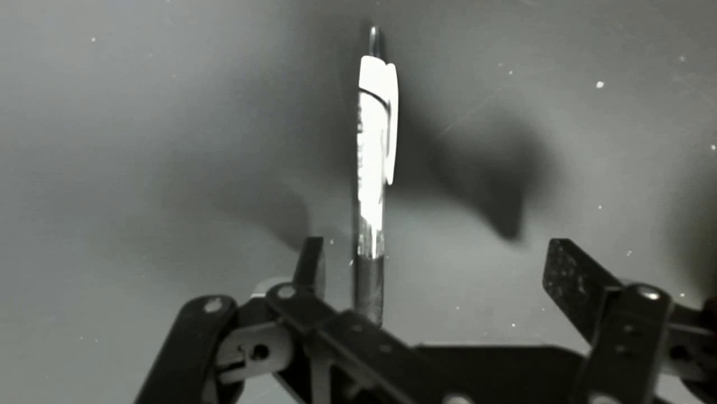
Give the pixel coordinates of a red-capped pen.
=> I can't see the red-capped pen here.
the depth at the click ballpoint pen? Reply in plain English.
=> The estimated depth of the click ballpoint pen from the camera is 15.7 centimetres.
